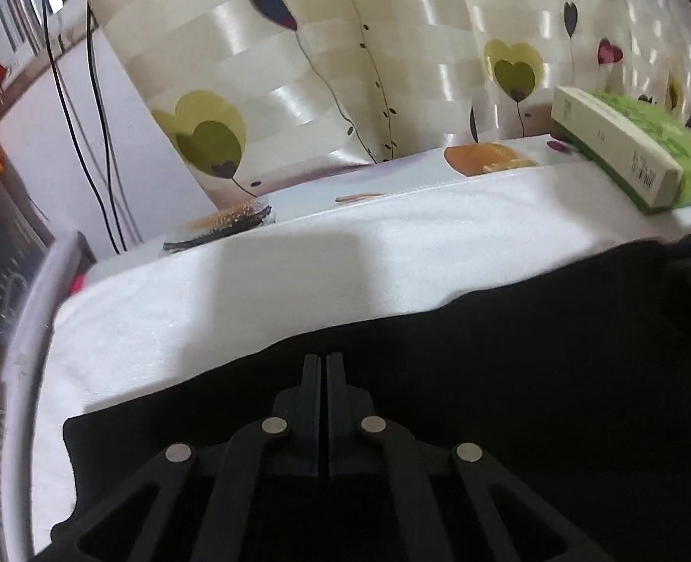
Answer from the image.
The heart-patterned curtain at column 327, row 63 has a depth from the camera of 20.4 centimeters.
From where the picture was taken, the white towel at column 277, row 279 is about 15.9 centimeters away.
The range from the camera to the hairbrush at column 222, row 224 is 20.4 centimeters.
